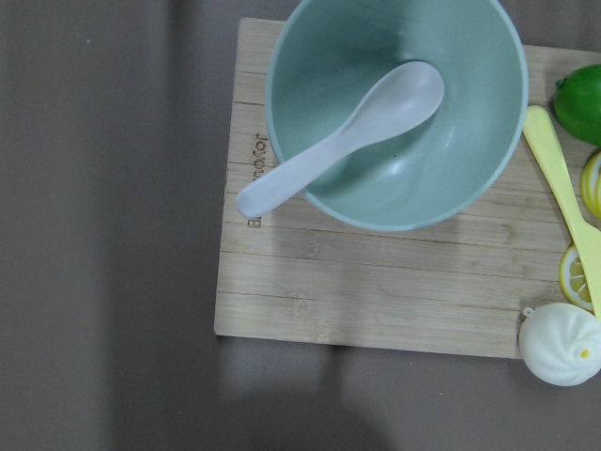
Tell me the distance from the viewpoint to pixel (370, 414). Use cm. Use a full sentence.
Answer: Seen from the camera, pixel (370, 414) lies at a depth of 35.1 cm.
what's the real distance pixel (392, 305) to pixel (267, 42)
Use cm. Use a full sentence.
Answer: Pixel (392, 305) and pixel (267, 42) are 21.9 cm apart.
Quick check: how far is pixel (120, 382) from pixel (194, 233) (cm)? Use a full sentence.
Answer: The distance of pixel (120, 382) from pixel (194, 233) is about 13.4 cm.
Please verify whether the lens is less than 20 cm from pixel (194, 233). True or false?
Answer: false
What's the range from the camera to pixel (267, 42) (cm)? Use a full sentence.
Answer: From where the picture was taken, pixel (267, 42) is about 32.3 cm away.
